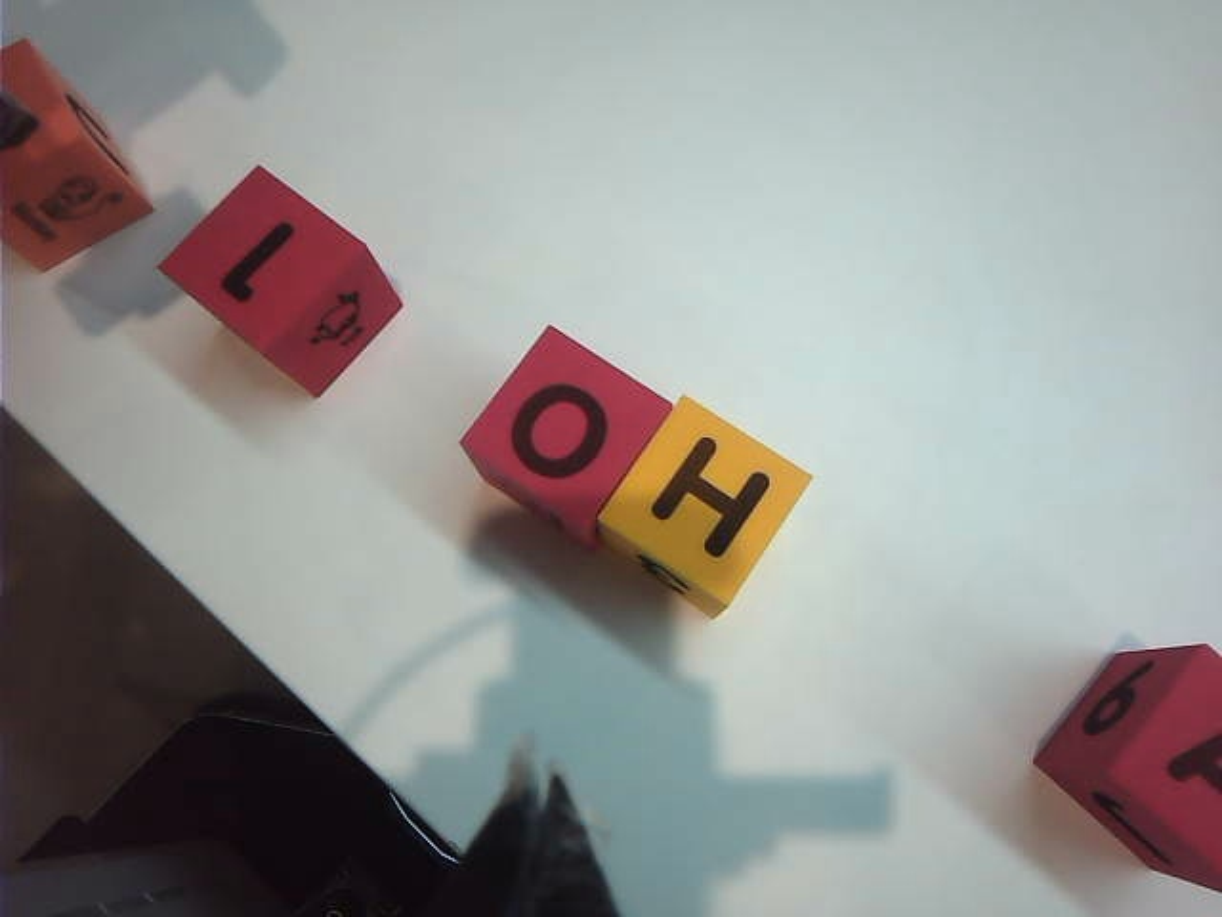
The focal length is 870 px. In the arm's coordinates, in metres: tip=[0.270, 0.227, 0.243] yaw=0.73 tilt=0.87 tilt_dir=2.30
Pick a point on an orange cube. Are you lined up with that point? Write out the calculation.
Orange cube: at (73, 191)
Going straight down, the gripper lands at: (599, 757)
Offset right in the image ≈ -0.202 m
Offset up in the image ≈ 0.198 m
Image right, in the arm's axes = (cos(yaw), sin(yaw)) = (cos(0.73), sin(0.73)) = (0.745, 0.667)
Image up, in the arm's axes = (-sin(yaw), cos(yaw)) = (-0.667, 0.745)
Move = offset right × image right + offset up × image up = -0.202 × (0.745, 0.667) + 0.198 × (-0.667, 0.745) = (-0.283, 0.013) m
New position = tip + move = (0.270, 0.227) + (-0.283, 0.013) = (-0.013, 0.240) m
Distance to move = √((-0.283)² + 0.013²) = 0.283 m
Lined up (within 0.02 m)? 0.283 ≥ 0.02, so no
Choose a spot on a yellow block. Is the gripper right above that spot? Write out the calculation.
Yellow block: at (707, 495)
Going straight down, the gripper lands at: (599, 757)
Offset right in the image ≈ 0.034 m
Offset up in the image ≈ 0.080 m
Image right, in the arm's axes = (cos(yaw), sin(yaw)) = (cos(0.73), sin(0.73)) = (0.745, 0.667)
Image up, in the arm's axes = (-sin(yaw), cos(yaw)) = (-0.667, 0.745)
Move = offset right × image right + offset up × image up = 0.034 × (0.745, 0.667) + 0.080 × (-0.667, 0.745) = (-0.028, 0.082) m
New position = tip + move = (0.270, 0.227) + (-0.028, 0.082) = (0.242, 0.309) m
Distance to move = √((-0.028)² + 0.082²) = 0.087 m
Lined up (within 0.02 m)? 0.087 ≥ 0.02, so no
